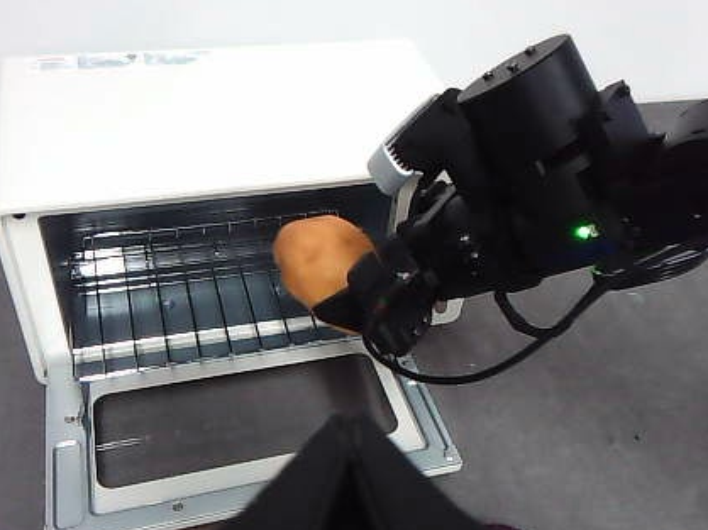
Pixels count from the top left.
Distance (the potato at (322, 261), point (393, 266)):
84 millimeters.
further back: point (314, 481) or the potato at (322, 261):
The potato at (322, 261).
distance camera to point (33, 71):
610 millimeters.
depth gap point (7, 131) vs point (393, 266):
99 millimeters.
